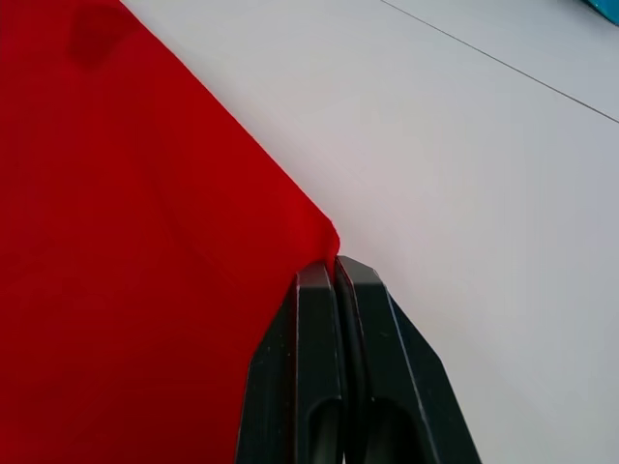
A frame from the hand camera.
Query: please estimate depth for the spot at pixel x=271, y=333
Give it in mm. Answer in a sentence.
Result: I'd say 67 mm.
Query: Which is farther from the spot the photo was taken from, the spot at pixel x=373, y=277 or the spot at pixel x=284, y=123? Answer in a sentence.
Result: That would be the spot at pixel x=284, y=123.
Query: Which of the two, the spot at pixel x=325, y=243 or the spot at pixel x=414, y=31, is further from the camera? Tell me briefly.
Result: Farther: the spot at pixel x=414, y=31
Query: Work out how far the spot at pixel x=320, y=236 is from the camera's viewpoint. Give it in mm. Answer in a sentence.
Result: I'd estimate 123 mm.
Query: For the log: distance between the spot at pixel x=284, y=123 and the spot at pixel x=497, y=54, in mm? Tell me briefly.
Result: Estimated: 124 mm.
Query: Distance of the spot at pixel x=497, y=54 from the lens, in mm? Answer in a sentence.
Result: That's 198 mm.
